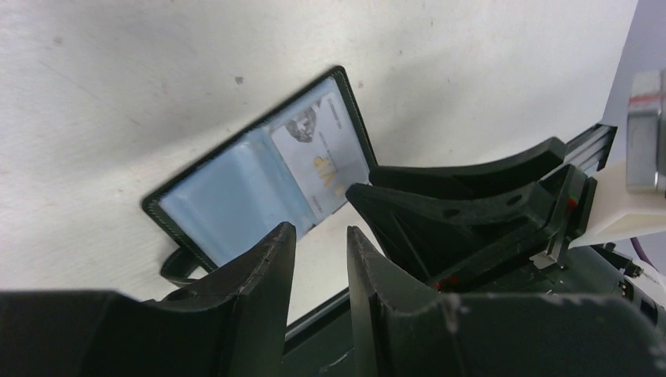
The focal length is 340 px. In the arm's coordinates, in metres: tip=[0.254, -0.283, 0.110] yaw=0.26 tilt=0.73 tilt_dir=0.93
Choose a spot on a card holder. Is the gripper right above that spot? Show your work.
Card holder: pixel (276, 176)
Where the gripper would land: (241, 167)
Offset right in the image: about 0.023 m
Offset up in the image: about -0.011 m
Image right, in the arm's axes = (cos(yaw), sin(yaw)) = (cos(0.26), sin(0.26)) = (0.966, 0.257)
Image up, in the arm's axes = (-sin(yaw), cos(yaw)) = (-0.257, 0.966)
Move = offset right * image right + offset up * image up = 0.023 * (0.966, 0.257) + (-0.011) * (-0.257, 0.966) = (0.025, -0.005) m
New position = tip + move = (0.254, -0.283) + (0.025, -0.005) = (0.279, -0.288) m
Distance to move = sqrt(0.025^2 + (-0.005)^2) = 0.025 m
Lined up (within 0.02 m)? 0.025 >= 0.02, so no
